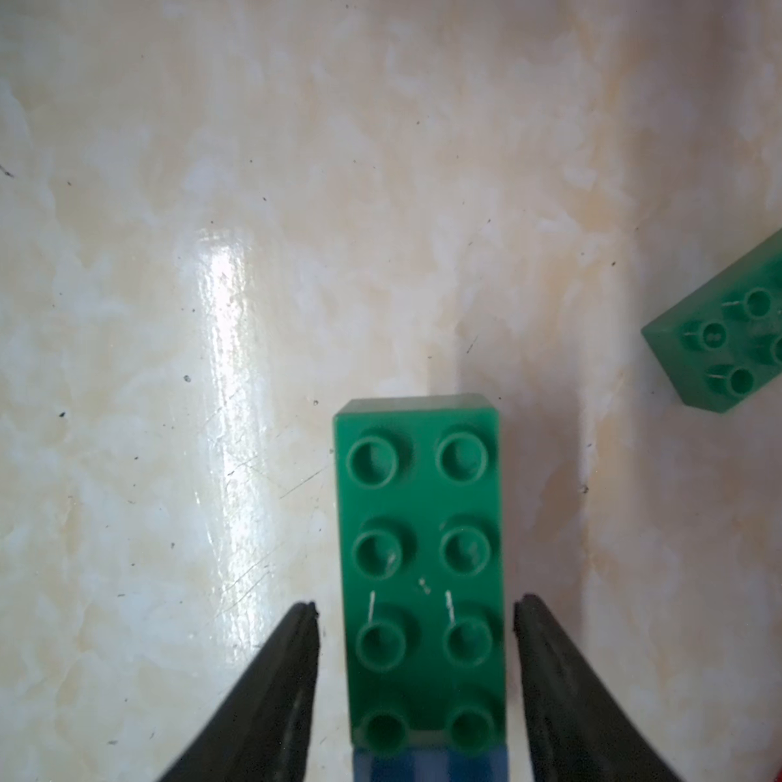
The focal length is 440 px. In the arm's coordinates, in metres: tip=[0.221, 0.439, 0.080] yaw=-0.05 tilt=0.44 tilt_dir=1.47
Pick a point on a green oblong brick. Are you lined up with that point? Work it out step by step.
Green oblong brick: at (422, 534)
Going straight down, the gripper lands at: (420, 630)
Gap right in the image: about 0.000 m
Gap up in the image: about 0.022 m
Image right, in the arm's axes = (cos(yaw), sin(yaw)) = (cos(-0.05), sin(-0.05)) = (0.999, -0.050)
Image up, in the arm's axes = (-sin(yaw), cos(yaw)) = (0.050, 0.999)
Move = gap right * image right + gap up * image up = 0.000 * (0.999, -0.050) + 0.022 * (0.050, 0.999) = (0.001, 0.022) m
Goal = tip + move = (0.221, 0.439) + (0.001, 0.022) = (0.222, 0.461) m
Length of the move = sqrt(0.001^2 + 0.022^2) = 0.022 m
Lined up (within 0.02 m)? 0.022 >= 0.02, so no
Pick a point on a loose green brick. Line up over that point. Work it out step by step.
Loose green brick: at (767, 311)
Going straight down, the gripper lands at: (420, 630)
Gap right in the image: about 0.108 m
Gap up in the image: about 0.069 m
Image right, in the arm's axes = (cos(yaw), sin(yaw)) = (cos(-0.05), sin(-0.05)) = (0.999, -0.050)
Image up, in the arm's axes = (-sin(yaw), cos(yaw)) = (0.050, 0.999)
Move = gap right * image right + gap up * image up = 0.108 * (0.999, -0.050) + 0.069 * (0.050, 0.999) = (0.111, 0.064) m
Goal = tip + move = (0.221, 0.439) + (0.111, 0.064) = (0.332, 0.503) m
Length of the move = sqrt(0.111^2 + 0.064^2) = 0.128 m
Lined up before moving (within 0.02 m)? 0.128 >= 0.02, so no
